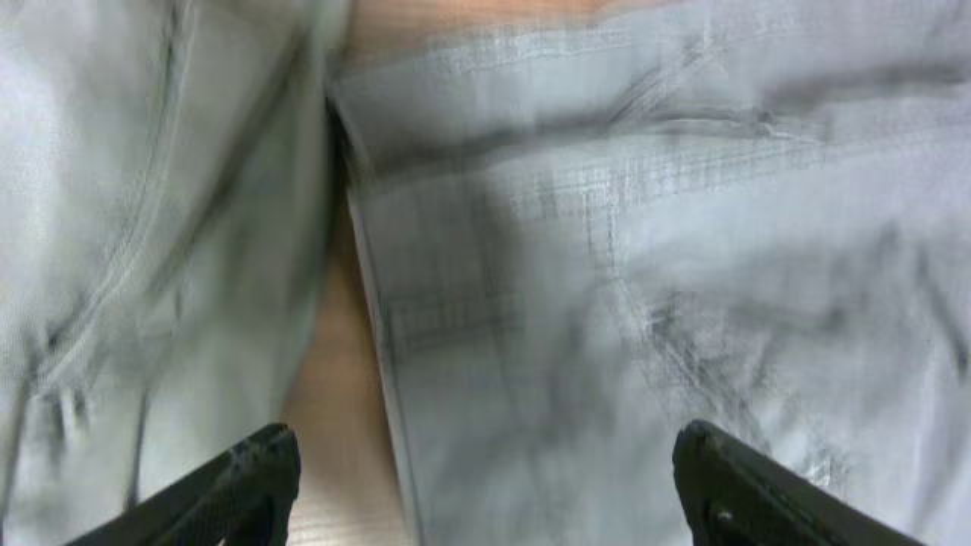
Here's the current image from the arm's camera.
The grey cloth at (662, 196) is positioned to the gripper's right.
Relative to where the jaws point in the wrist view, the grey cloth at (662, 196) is 0.2 inches up.
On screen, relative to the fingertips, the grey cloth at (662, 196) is higher.
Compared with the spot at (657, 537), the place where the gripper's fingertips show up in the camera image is higher.
